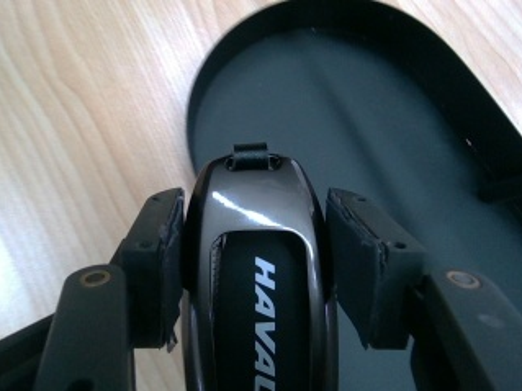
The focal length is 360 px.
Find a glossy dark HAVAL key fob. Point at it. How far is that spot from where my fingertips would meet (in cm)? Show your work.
Where the fingertips would meet: pixel (253, 216), depth: about 11.2 cm
Glossy dark HAVAL key fob: pixel (261, 301), depth: about 8.3 cm
Forward = object depth - fingertip depth = 8.3 - 11.2 = -2.9 cm
Right of the fingertips: about 0.0 cm
Down from the fingertips: about 1.8 cm
Distance = sqrt(forward^2 + right^2 + down^2) = sqrt((-2.9)^2 + 0.0^2 + 1.8^2) = 3.4 cm
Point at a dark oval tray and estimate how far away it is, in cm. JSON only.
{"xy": [333, 82], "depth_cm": 21.7}
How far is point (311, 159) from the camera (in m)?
0.208
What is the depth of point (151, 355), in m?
0.188
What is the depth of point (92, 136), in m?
0.210
